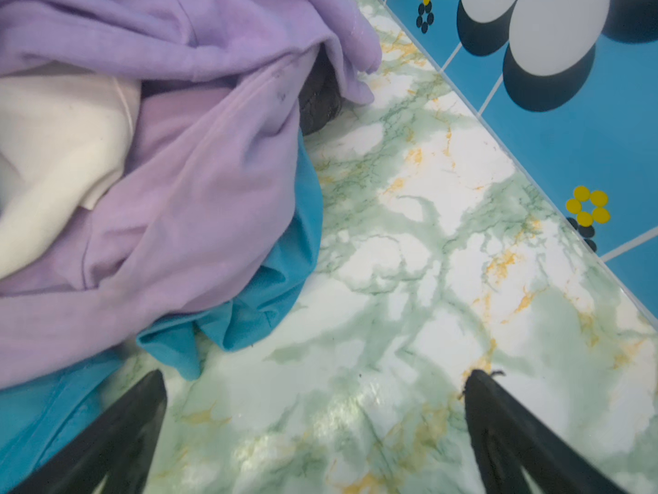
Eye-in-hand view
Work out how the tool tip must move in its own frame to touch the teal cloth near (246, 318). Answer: Left: 1.3in, down: 1.2in and forward: 2.3in
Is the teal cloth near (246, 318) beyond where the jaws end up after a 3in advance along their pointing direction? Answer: No
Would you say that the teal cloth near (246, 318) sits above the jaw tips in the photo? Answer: Yes
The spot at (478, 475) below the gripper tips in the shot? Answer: Yes
